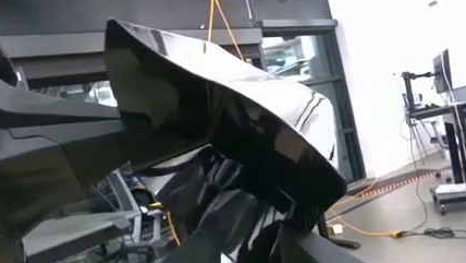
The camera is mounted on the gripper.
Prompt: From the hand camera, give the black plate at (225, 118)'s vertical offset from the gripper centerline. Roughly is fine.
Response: up: 0.03m

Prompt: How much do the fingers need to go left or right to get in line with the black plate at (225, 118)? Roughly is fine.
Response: left: 0.01m

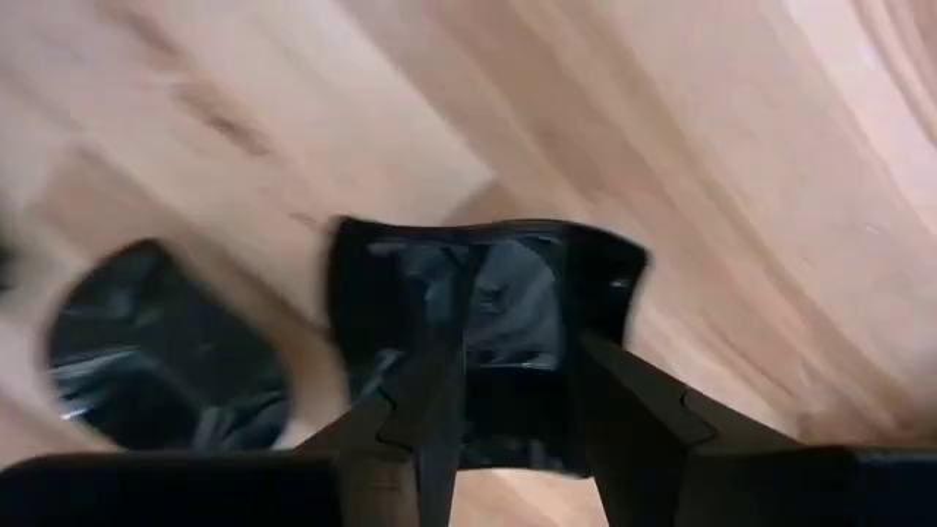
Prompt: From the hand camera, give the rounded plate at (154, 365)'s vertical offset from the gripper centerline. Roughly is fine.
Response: down: 0.04m

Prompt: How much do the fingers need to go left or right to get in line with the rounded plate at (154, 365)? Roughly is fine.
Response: left: 0.13m

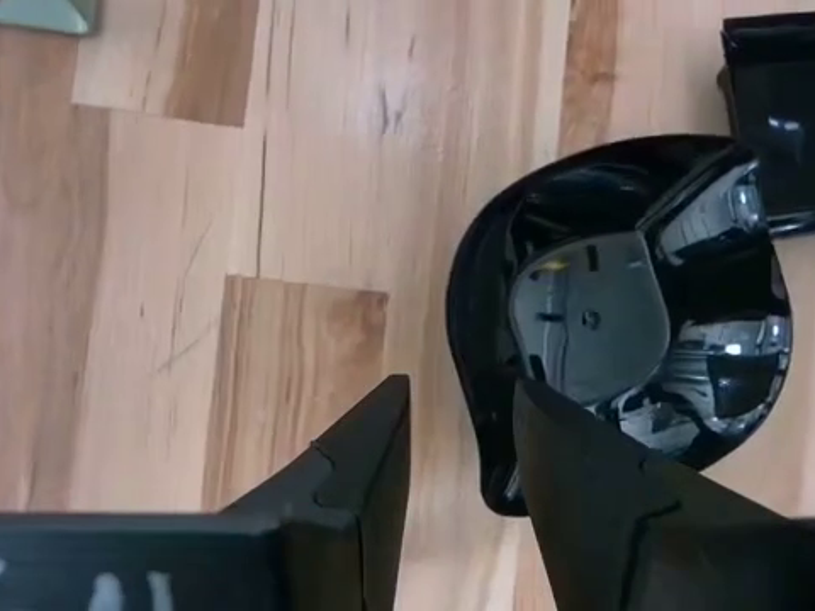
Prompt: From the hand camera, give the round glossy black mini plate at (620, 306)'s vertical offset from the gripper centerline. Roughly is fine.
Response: up: 0.01m

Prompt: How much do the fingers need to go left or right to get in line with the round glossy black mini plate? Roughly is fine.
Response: right: 0.04m

